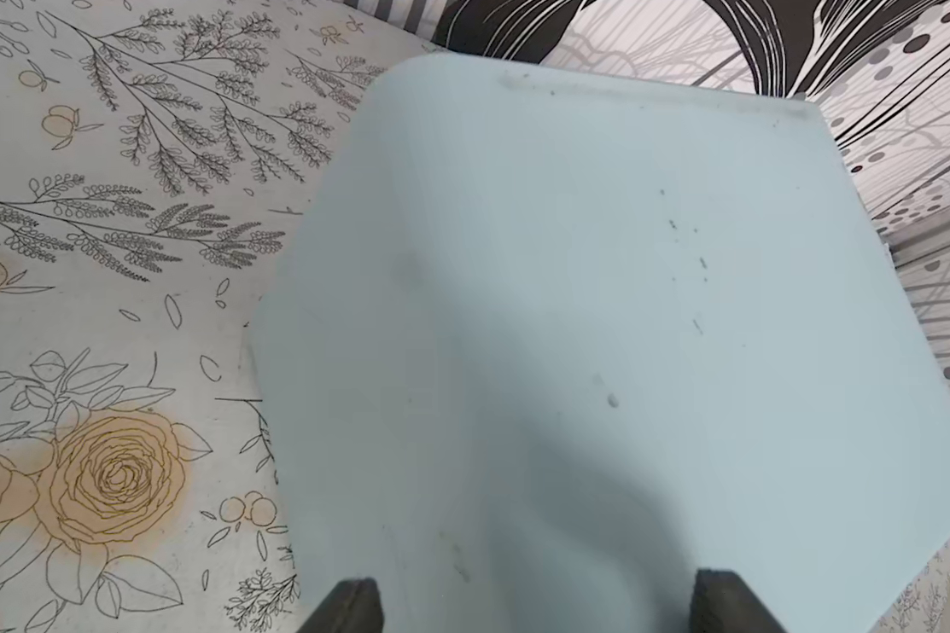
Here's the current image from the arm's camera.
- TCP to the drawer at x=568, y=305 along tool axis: 3 centimeters
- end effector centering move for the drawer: Right by 1 centimeter / up by 3 centimeters
